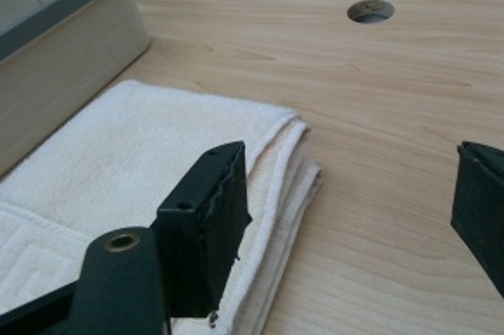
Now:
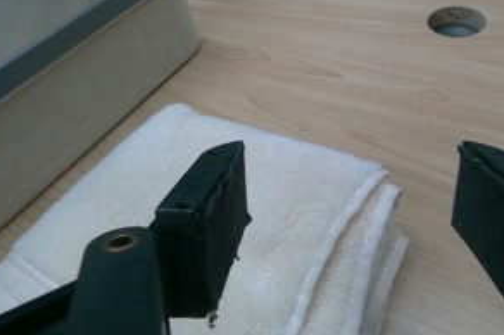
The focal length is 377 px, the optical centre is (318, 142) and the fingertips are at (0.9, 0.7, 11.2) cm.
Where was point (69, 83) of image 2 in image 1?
[31, 71]
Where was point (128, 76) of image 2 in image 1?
[84, 67]
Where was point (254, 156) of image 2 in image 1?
[193, 110]
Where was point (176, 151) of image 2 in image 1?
[129, 111]
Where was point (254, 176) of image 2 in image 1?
[194, 125]
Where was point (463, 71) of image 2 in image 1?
[373, 49]
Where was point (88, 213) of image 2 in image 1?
[56, 160]
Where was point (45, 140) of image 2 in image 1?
[11, 122]
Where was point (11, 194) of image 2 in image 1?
out of view
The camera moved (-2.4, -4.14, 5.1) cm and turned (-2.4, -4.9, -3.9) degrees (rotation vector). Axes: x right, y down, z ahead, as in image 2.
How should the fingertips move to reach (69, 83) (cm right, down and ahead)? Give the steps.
In image 1: (31, 71)
Lens distortion: small
With the camera's turn undone = (31, 71) rotated by (2.4, 4.9, 3.9) degrees = (82, 42)
Shift in y = 42 - 83 = -41 px
Pixels from centre = 42 - 142 = -100 px
Depth = (focal length · move down - pixels from centre · move ahead) / shift = (377 · (-4.14) - (-100) · 5.1) / (-41) = (-1560.78 - (-510)) / (-41) = -1050.78 / (-41) = 25.6 cm
Right of the camera ≈ -17.1 cm
Down from the camera ≈ -4.1 cm
From the fingertips = (right, down, depth) - fingertips = (-17.1, -4.1, 25.6) - (0.9, 0.7, 11.2) = (-18.0, -4.8, 14.4) cm
Between the fingers? no
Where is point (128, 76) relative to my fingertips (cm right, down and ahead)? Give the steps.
In image 1: (84, 67)
Lens distortion: small
With the camera's turn undone = (84, 67) rotated by (2.4, 4.9, 3.9) degrees = (130, 40)
Shift in y = 40 - 76 = -36 px
Pixels from centre = 40 - 142 = -102 px
Depth = (focal length · move down - pixels from centre · move ahead) / shift = (377 · (-4.14) - (-102) · 5.1) / (-36) = (-1560.78 - (-520.2)) / (-36) = -1040.58 / (-36) = 28.9 cm
Right of the camera = (x - centre x) · depth / focal length = (128 - 318) · 28.9 / 377 = -14.6 cm
Down from the camera = (y - centre y) · depth / focal length = (76 - 142) · 28.9 / 377 = -5.1 cm
From the fingertips = (right, down, depth) - fingertips = (-14.6, -5.1, 28.9) - (0.9, 0.7, 11.2) = (-15.5, -5.8, 17.7) cm
Between the fingers? no
